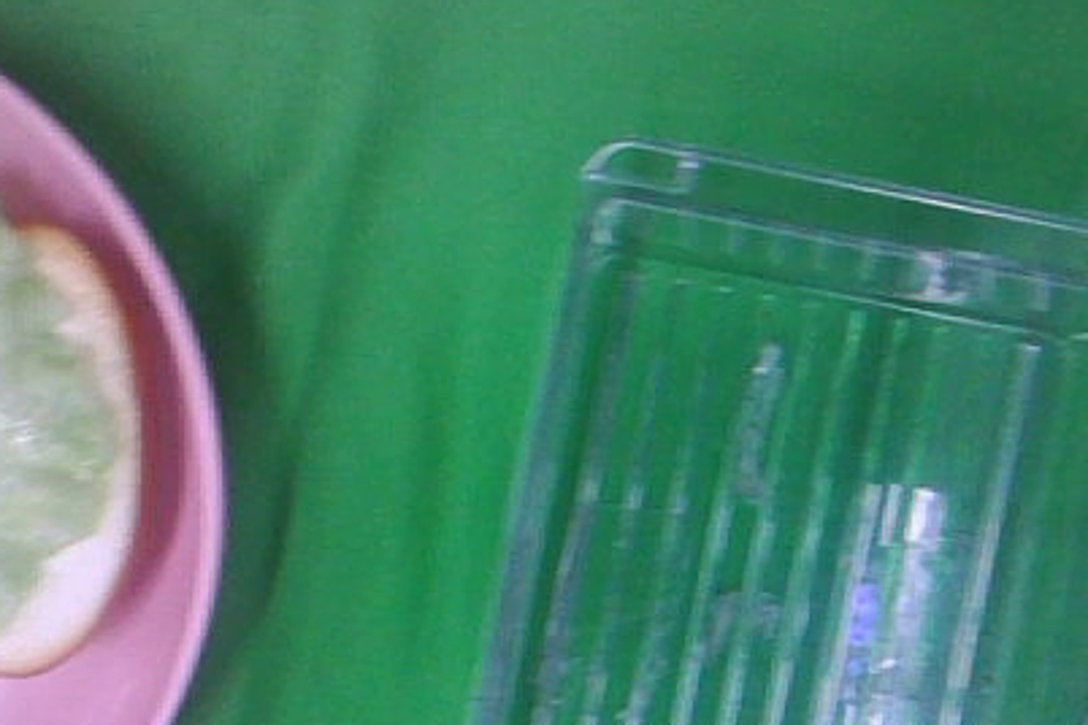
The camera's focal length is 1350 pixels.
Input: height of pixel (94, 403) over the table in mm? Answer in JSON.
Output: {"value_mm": 27}
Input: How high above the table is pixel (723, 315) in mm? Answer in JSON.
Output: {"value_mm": 0}
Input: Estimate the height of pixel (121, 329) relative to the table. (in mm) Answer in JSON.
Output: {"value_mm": 24}
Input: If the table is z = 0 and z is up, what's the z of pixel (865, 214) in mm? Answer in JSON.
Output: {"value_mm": 27}
